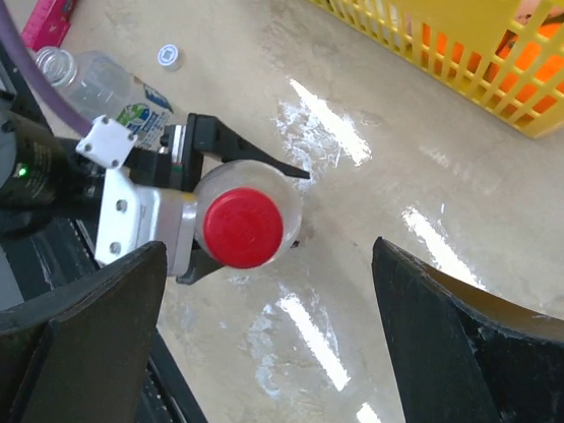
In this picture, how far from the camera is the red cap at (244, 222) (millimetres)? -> 150 millimetres
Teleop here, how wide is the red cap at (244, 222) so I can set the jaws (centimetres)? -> 3.0 centimetres
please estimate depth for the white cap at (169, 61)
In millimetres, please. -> 498 millimetres
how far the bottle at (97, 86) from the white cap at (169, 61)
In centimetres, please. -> 18.7 centimetres
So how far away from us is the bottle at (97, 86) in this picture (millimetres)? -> 330 millimetres
